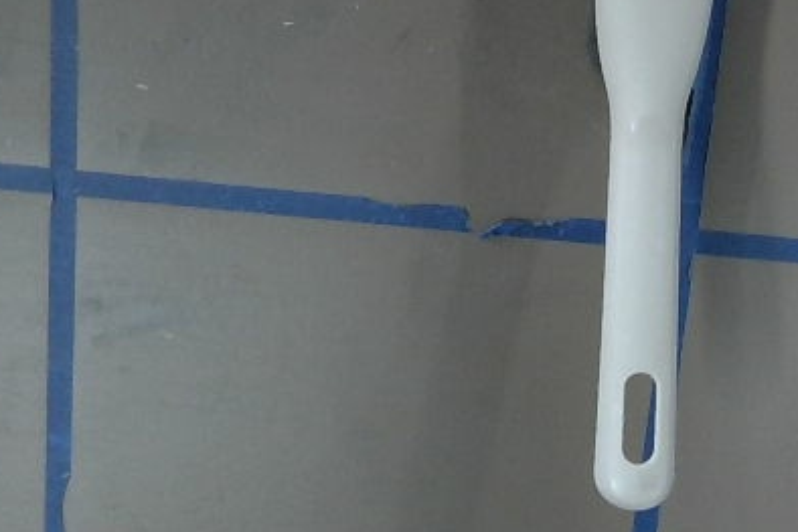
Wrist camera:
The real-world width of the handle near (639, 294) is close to 0.023 meters.
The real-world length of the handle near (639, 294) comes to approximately 0.121 meters.
